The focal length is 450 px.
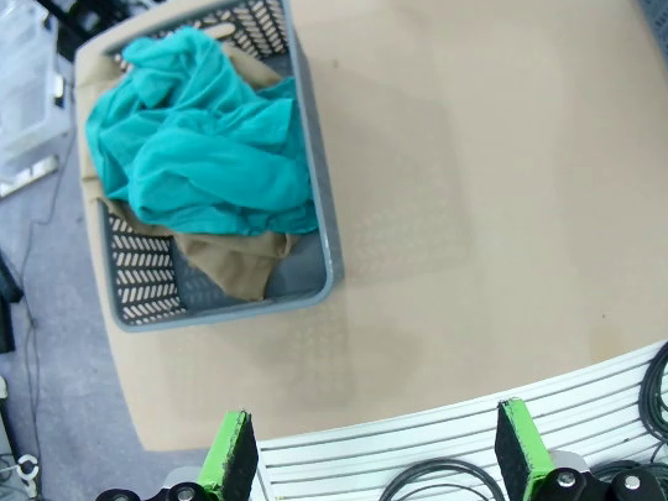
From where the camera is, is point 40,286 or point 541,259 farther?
point 40,286

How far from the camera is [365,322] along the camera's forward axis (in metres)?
0.485

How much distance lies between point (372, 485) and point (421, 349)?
291mm

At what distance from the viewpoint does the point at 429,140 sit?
1.569ft

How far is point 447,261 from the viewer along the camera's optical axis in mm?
472

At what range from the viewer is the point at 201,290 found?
51.5 centimetres

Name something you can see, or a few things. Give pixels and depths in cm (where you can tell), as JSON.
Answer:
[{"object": "basket", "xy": [316, 192]}, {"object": "teal shirt", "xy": [194, 142], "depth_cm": 33.6}, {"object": "slatted panel", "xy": [479, 427], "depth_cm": 59.4}, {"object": "tan shirt", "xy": [238, 260], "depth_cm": 46.2}]

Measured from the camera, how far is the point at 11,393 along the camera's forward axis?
1.629 m

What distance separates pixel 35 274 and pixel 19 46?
1069 mm

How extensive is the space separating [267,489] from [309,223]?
0.459 meters

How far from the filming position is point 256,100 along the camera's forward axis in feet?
1.247

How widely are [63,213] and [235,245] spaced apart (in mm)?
1539

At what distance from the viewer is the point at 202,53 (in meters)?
0.354

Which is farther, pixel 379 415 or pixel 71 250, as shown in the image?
pixel 71 250

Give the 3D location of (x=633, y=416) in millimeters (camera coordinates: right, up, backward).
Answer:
(460, -252, -551)

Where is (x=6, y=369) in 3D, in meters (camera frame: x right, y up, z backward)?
(-1.517, -0.527, -1.639)

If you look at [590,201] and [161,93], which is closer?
[161,93]

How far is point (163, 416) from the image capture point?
526 millimetres
